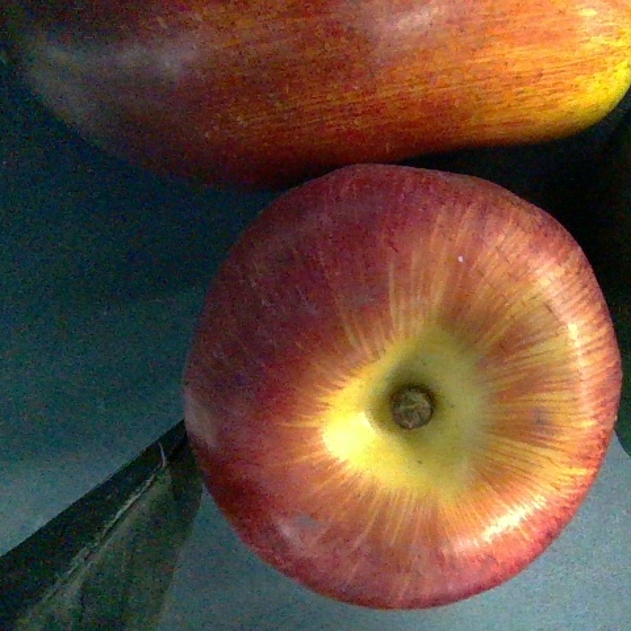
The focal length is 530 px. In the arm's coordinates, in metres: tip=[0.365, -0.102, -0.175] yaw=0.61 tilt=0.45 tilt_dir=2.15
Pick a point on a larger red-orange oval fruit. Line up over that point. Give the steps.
Larger red-orange oval fruit: at (324, 78)
Going straight down, the gripper lands at: (417, 439)
Gap right in the picture ~ -0.017 m
Gap up in the picture ~ 0.061 m
Picture right, in the arm's axes = (cos(yaw), sin(yaw)) = (cos(0.61), sin(0.61)) = (0.820, 0.573)
Picture up, in the arm's axes = (-sin(yaw), cos(yaw)) = (-0.573, 0.820)
Move = gap right * picture right + gap up * picture up = -0.017 * (0.820, 0.573) + 0.061 * (-0.573, 0.820) = (-0.049, 0.040) m
Target = tip + move = (0.365, -0.102) + (-0.049, 0.040) = (0.316, -0.062) m
Distance to move = sqrt((-0.049)**2 + 0.040**2) = 0.063 m
Lined up before moving (within 0.02 m)? 0.063 >= 0.02, so no
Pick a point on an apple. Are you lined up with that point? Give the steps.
Apple: at (402, 389)
Going straight down, the gripper lands at: (417, 439)
Gap right in the picture ~ -0.005 m
Gap up in the picture ~ 0.014 m
Picture right, in the arm's axes = (cos(yaw), sin(yaw)) = (cos(0.61), sin(0.61)) = (0.820, 0.573)
Picture up, in the arm's axes = (-sin(yaw), cos(yaw)) = (-0.573, 0.820)
Move = gap right * picture right + gap up * picture up = -0.005 * (0.820, 0.573) + 0.014 * (-0.573, 0.820) = (-0.012, 0.009) m
Target = tip + move = (0.365, -0.102) + (-0.012, 0.009) = (0.353, -0.093) m
Distance to move = sqrt((-0.012)**2 + 0.009**2) = 0.015 m
Lined up (within 0.02 m)? 0.015 < 0.02, so yes
